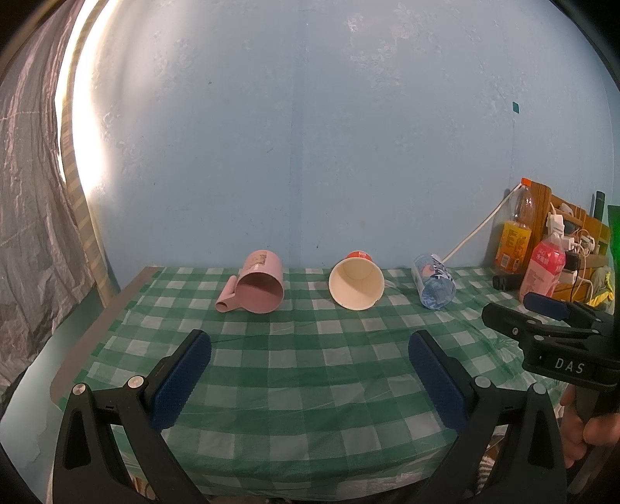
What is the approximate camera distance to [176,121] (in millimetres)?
361

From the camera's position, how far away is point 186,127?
0.37 metres

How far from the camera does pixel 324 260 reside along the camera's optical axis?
50.8 cm

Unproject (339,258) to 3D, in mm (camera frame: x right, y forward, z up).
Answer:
(67, 509, 5)

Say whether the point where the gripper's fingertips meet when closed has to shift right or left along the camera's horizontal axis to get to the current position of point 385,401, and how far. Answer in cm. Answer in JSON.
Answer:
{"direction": "right", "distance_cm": 8.7}

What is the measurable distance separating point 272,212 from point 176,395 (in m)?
0.42

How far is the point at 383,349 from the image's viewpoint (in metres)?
0.30

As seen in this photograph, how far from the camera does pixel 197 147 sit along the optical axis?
39.0 centimetres

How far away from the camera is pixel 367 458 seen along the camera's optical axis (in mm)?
161

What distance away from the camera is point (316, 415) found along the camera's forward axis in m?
0.21

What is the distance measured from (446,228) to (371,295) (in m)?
0.29

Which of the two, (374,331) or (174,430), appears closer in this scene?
(174,430)

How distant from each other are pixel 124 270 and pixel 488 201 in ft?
3.13

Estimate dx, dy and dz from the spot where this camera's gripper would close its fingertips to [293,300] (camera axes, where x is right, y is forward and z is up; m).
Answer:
(-0.025, 0.269, -0.032)

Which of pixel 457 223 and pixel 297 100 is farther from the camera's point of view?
pixel 457 223

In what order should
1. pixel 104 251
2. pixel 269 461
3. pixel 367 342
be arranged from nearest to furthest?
pixel 269 461
pixel 367 342
pixel 104 251

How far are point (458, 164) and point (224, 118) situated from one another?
503 millimetres

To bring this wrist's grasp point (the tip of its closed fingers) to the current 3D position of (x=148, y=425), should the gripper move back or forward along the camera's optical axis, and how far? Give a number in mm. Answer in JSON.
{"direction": "back", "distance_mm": 88}

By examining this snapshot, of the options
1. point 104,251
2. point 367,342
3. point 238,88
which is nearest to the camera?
point 367,342

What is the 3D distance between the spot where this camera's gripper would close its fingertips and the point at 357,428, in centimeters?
15.6

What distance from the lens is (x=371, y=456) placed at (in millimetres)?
162

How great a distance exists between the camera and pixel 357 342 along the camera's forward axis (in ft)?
1.03

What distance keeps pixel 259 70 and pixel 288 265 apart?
0.41 metres

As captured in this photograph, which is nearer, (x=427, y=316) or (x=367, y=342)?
(x=367, y=342)

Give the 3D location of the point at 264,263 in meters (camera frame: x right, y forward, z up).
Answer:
(-0.068, 0.365, -0.004)

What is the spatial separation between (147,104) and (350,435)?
25.21 inches

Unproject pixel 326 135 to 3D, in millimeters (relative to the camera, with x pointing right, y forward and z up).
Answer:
(33, 400, 234)
